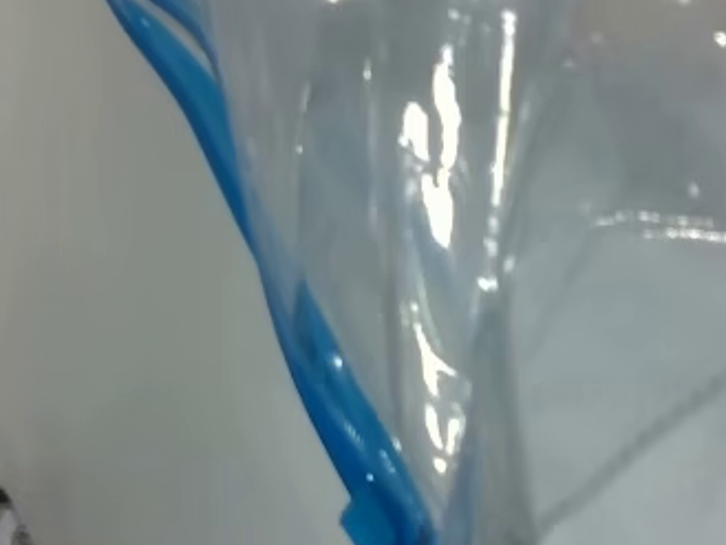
What's the z-distance of the spot at 270,415 from the camera? ~29.4 cm
What's the z-distance of the spot at 51,349 from the camera? ~42.0 cm
What's the z-distance of the spot at 190,367 from the camera? ~32.9 cm
What's the z-distance of the spot at 268,382 from the camera? ~29.3 cm
What's the z-distance of the spot at 577,332 from the camera? ~20.7 cm
